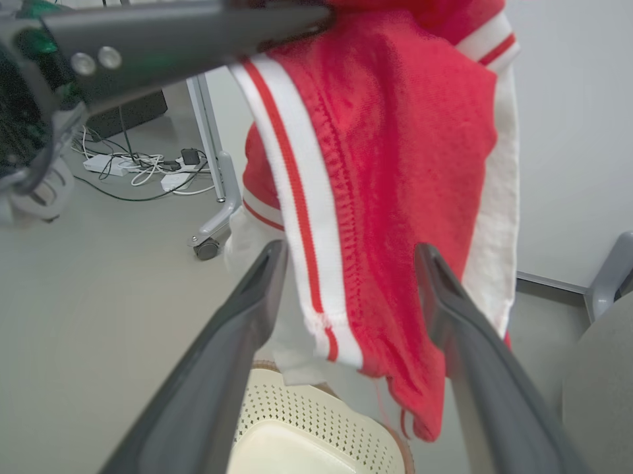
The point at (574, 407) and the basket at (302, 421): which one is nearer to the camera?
point at (574, 407)
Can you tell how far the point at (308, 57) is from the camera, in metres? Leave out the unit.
0.099
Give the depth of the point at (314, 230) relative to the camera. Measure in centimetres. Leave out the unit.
10.1
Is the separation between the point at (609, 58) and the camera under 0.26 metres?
no
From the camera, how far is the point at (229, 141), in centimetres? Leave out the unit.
88.1
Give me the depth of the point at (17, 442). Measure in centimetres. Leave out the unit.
58.0
